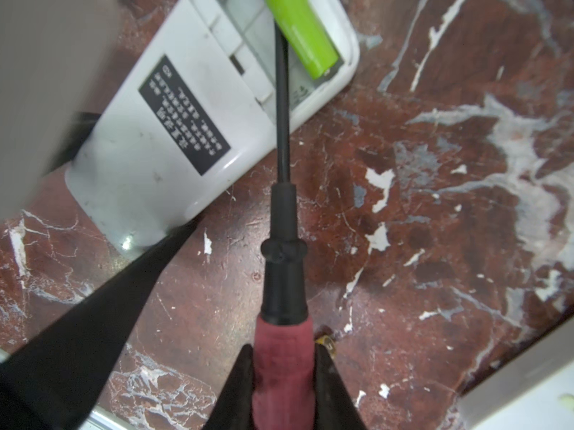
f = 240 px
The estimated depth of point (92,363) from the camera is 6.2 centimeters.
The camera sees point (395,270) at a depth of 10.9 centimeters.
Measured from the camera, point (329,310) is 12.2 centimeters away.
